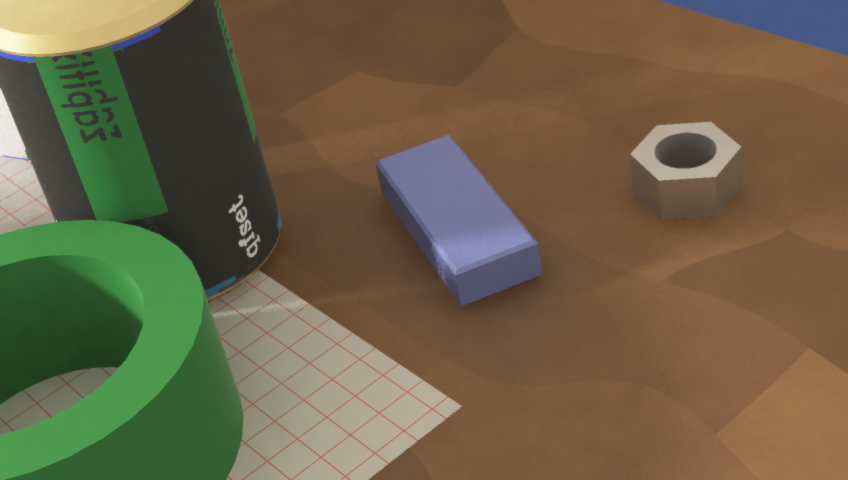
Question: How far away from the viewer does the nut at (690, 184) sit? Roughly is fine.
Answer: 46 centimeters

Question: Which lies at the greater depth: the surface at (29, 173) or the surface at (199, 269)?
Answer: the surface at (29, 173)

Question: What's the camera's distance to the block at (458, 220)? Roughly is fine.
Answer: 46 centimeters

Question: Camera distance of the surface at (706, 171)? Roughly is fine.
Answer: 46 centimeters

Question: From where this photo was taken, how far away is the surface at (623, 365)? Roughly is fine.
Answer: 42 centimeters

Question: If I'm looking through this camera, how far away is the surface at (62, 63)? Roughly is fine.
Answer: 40 centimeters

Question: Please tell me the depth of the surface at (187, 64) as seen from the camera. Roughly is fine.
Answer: 42 centimeters

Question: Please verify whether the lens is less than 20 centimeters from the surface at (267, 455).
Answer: no

